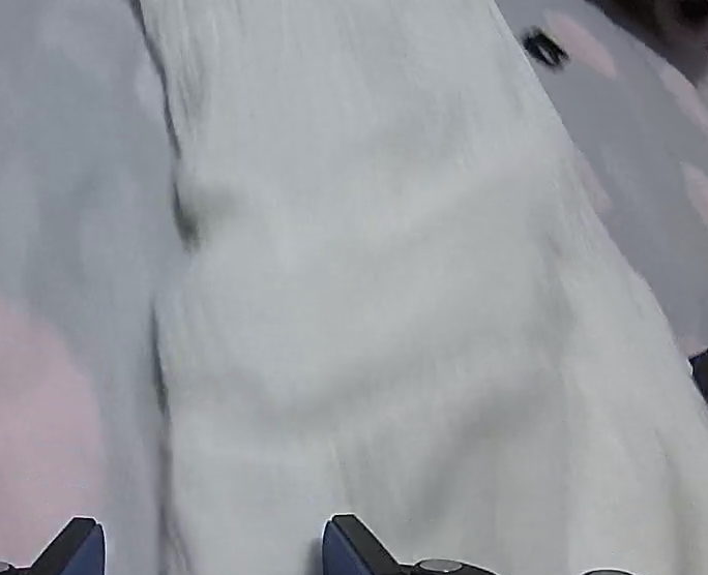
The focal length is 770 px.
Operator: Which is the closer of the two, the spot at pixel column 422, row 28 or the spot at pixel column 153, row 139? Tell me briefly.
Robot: The spot at pixel column 153, row 139, it seems.
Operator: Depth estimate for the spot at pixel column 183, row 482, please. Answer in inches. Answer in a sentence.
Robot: Its depth is about 6.3 inches.
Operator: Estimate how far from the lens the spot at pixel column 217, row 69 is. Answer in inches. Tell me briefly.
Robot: Somewhere near 9.9 inches.
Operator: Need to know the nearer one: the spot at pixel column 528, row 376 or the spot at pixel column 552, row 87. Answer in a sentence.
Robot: The spot at pixel column 528, row 376 is closer.
